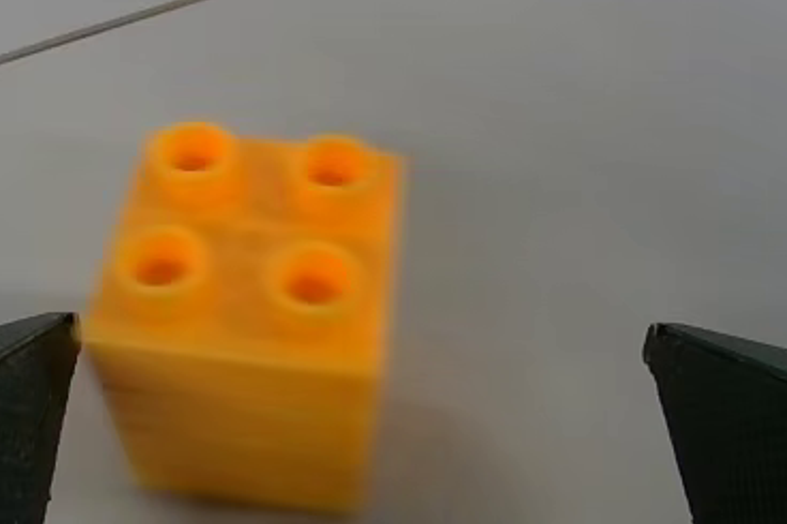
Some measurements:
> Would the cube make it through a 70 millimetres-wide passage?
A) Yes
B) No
A
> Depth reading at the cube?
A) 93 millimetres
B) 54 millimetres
A
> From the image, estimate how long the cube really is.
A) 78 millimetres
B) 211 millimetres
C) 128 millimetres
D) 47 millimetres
D
